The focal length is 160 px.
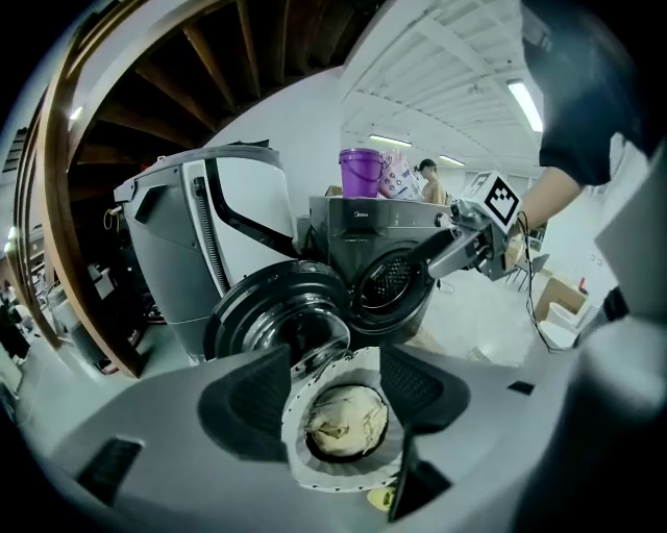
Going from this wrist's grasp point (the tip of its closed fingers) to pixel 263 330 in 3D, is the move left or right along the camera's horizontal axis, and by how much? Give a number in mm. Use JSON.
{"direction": "left", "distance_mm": 165}

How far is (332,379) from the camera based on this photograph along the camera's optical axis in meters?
0.482

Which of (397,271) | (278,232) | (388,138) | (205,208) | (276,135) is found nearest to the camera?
(205,208)

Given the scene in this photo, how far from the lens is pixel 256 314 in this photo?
0.321 metres

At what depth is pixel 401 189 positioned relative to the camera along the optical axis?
55.6cm

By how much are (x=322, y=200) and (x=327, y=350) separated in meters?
0.480

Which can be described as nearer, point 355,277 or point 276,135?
point 355,277

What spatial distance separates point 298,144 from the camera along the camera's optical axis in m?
1.397

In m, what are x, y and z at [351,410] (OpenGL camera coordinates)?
(0.069, -0.547, -0.476)

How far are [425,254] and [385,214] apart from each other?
270 millimetres

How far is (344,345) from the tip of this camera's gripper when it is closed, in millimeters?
365

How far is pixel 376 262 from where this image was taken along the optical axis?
0.575m

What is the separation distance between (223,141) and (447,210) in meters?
1.970

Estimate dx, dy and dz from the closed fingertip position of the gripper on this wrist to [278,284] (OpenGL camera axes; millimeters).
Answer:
(-132, 16, -231)

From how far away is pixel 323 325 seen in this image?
0.389 meters

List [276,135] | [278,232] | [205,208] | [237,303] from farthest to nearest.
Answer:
[276,135], [278,232], [205,208], [237,303]

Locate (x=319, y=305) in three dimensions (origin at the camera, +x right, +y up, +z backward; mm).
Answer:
(-37, -98, -400)

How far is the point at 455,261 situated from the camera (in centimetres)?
17.9

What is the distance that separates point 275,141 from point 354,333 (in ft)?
6.117

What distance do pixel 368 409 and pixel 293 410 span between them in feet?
1.094

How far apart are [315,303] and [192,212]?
1.581 ft

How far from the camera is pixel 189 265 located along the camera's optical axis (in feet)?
1.409

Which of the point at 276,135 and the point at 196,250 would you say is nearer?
the point at 196,250

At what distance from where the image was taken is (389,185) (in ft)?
1.840

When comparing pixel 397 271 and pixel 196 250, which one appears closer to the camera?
pixel 196 250

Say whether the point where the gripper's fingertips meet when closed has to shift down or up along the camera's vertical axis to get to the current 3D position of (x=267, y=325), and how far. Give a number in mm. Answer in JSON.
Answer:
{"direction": "down", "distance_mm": 75}

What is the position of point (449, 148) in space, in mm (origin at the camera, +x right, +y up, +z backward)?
(2995, 3108, -2910)
